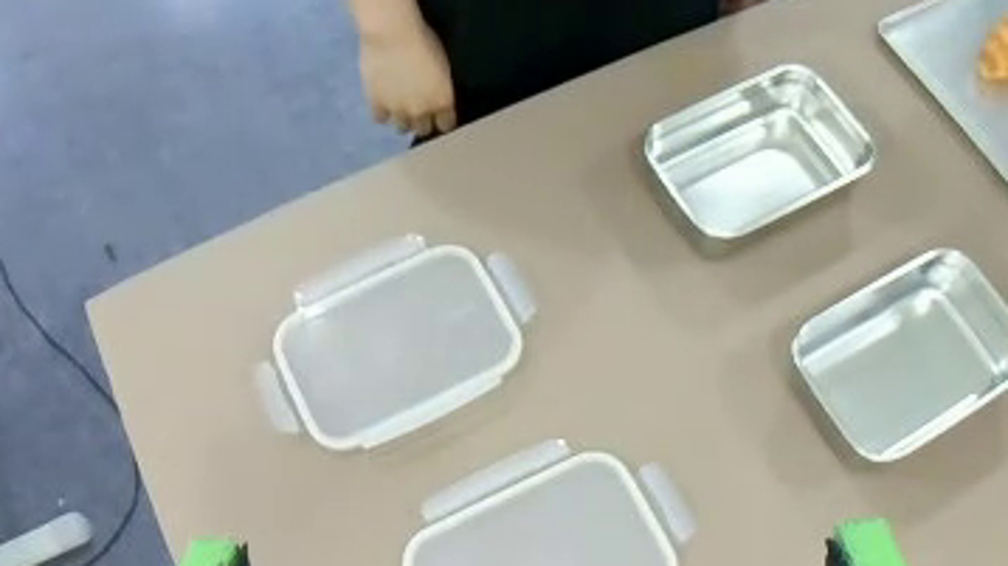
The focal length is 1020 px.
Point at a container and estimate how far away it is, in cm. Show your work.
Pixel: (775, 145)
Edge pixels: (669, 199), (844, 107)
Apparent size = sqrt((844 - 669)^2 + (199 - 107)^2) = 198 px
Real size: about 18.0 cm
Depth = focal length * real size / apparent size = 1020 * 18.0 / 198 = 92.7 cm
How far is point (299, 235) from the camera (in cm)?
87.7
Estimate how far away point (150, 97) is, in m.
2.045
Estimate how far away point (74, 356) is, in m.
1.767
